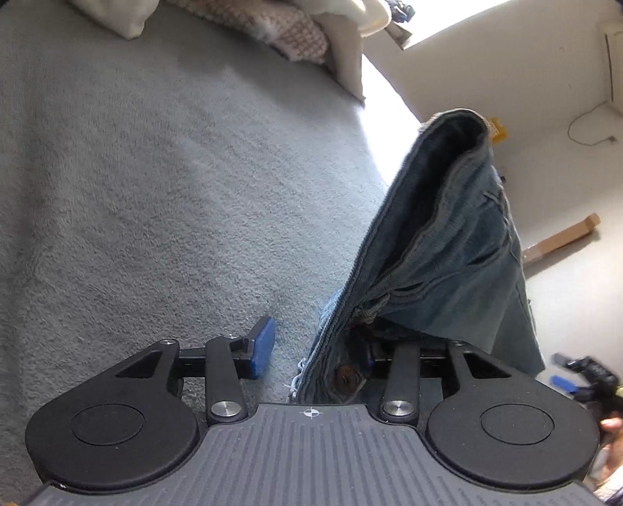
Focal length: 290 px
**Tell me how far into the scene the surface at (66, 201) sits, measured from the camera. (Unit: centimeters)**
The depth is 9 centimeters.

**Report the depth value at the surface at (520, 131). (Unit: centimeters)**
Somewhere near 166 centimeters.

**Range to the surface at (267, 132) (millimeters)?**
220 millimeters or so.

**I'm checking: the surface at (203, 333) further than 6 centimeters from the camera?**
yes

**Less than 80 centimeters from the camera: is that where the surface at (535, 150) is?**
no

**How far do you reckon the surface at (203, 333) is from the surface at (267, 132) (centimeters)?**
17 centimeters or so.

